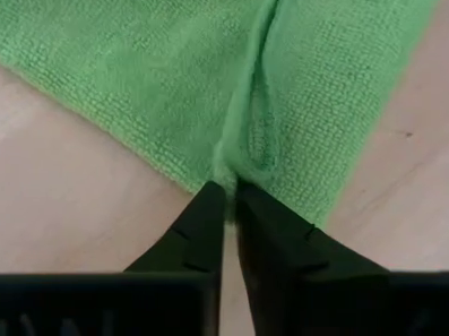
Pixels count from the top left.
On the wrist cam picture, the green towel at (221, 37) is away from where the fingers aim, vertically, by 4.4 centimetres up.
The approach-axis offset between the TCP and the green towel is 3.6 centimetres.
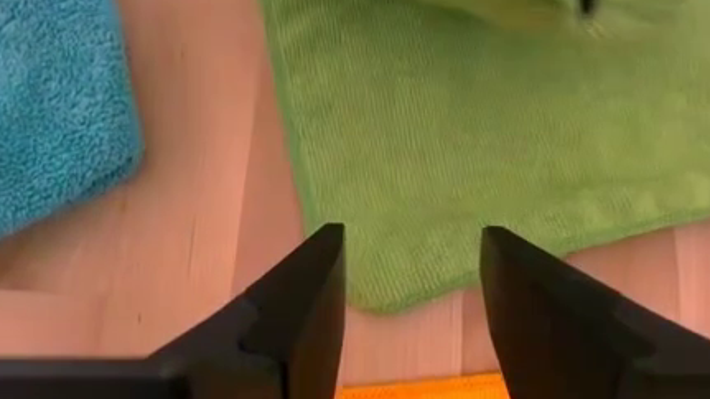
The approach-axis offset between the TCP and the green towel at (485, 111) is 12.9 centimetres.
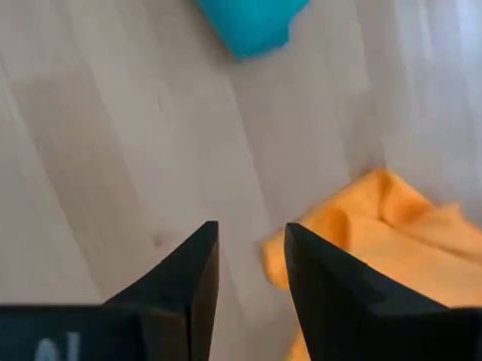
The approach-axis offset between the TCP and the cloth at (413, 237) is 18.9 centimetres.
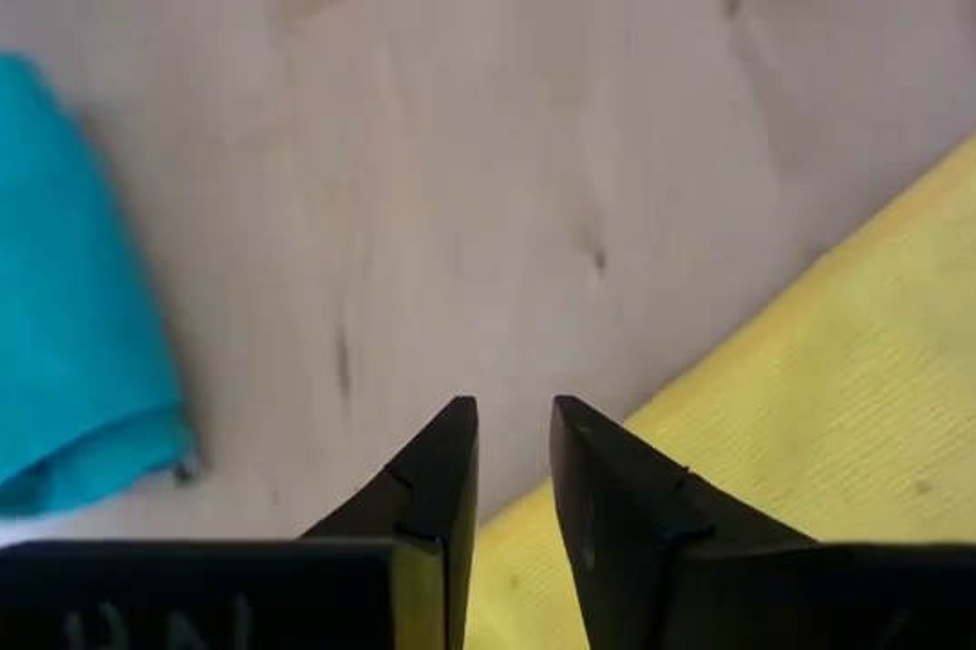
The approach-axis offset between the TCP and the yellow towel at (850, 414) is 2.6 centimetres.
